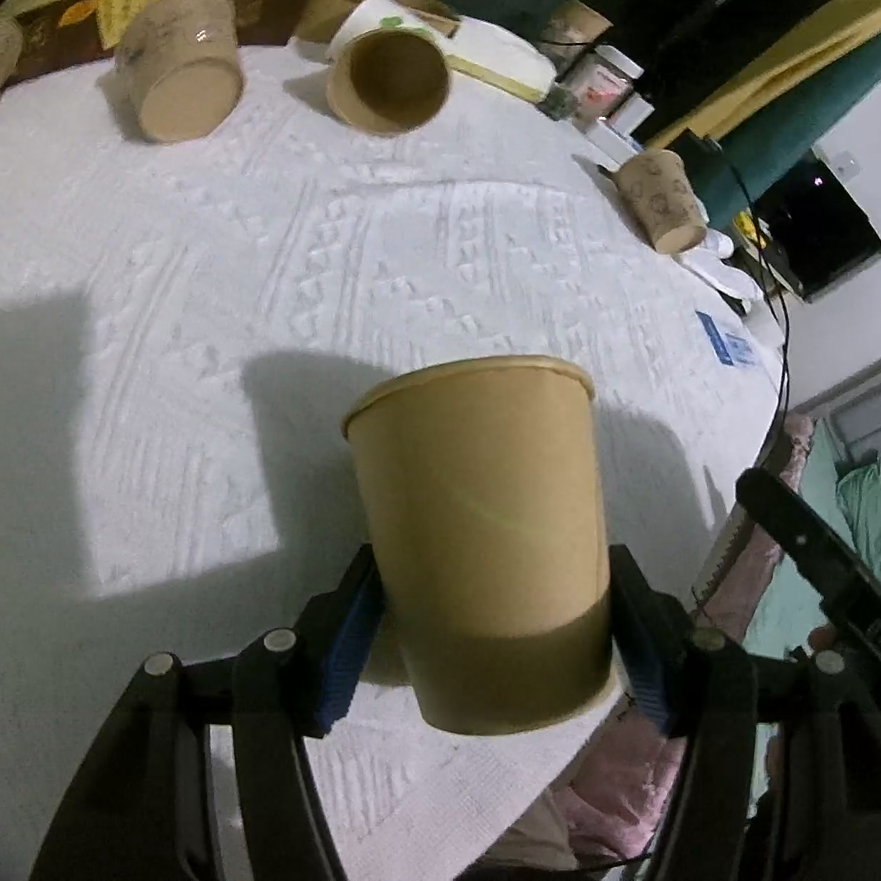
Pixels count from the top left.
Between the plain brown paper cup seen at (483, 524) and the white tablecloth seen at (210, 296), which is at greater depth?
white tablecloth
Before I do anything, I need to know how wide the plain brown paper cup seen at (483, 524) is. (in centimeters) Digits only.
5.4
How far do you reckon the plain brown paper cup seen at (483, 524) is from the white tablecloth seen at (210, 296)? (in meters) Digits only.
0.125
